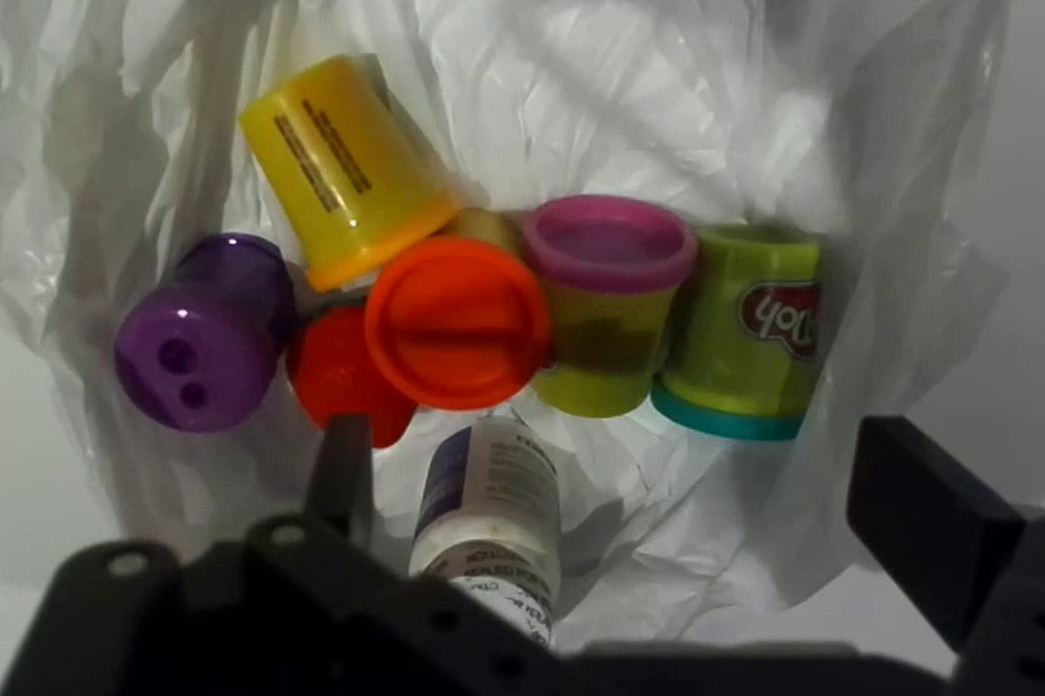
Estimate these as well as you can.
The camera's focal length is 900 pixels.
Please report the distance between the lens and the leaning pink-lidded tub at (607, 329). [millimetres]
254 mm
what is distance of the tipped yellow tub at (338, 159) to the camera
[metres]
0.246 m
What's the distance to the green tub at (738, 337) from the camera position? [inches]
10.1 in
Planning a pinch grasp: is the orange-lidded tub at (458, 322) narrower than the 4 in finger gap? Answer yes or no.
yes
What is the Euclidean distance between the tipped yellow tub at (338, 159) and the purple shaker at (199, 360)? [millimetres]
70 mm
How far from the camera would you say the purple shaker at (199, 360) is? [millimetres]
256 mm
